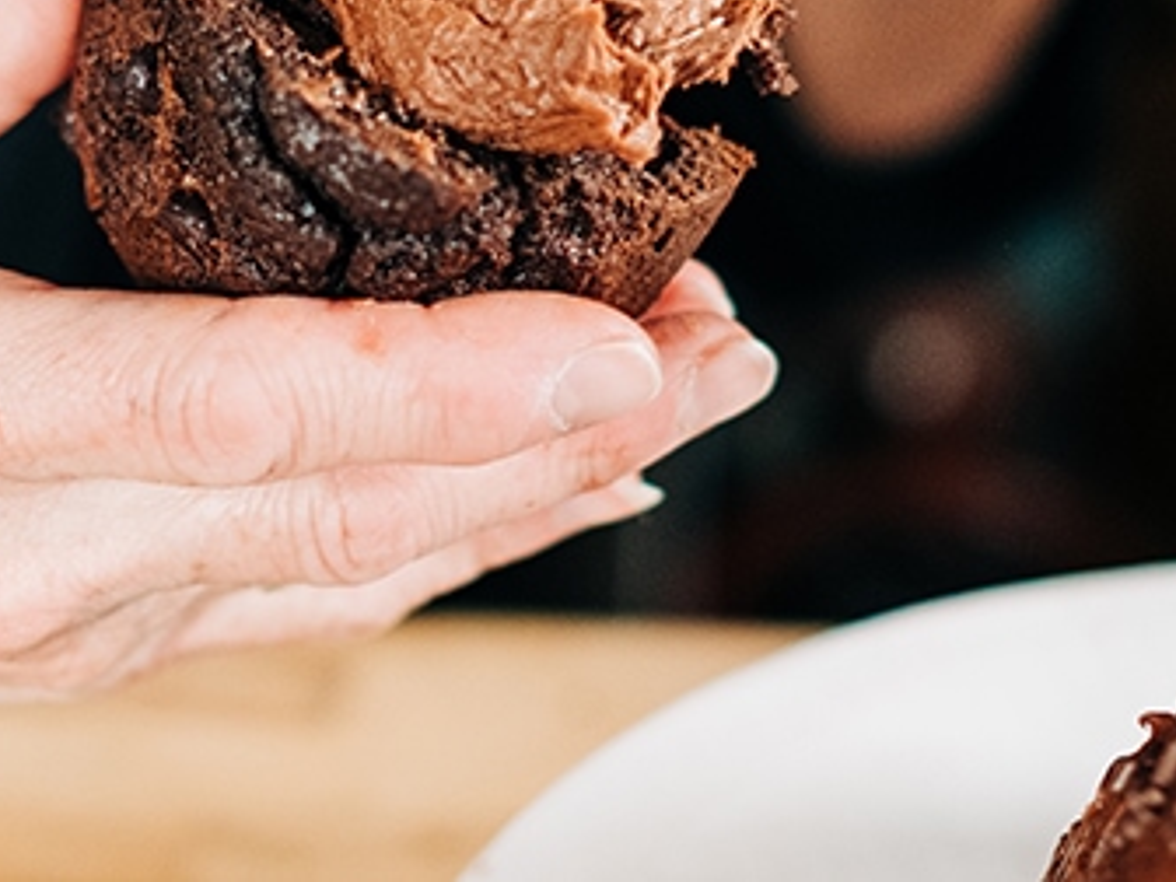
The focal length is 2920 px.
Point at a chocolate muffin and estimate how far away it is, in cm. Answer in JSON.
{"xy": [327, 141], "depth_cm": 31.3}
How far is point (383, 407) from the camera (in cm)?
30.3
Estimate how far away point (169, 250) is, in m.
0.324
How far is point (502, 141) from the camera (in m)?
0.322
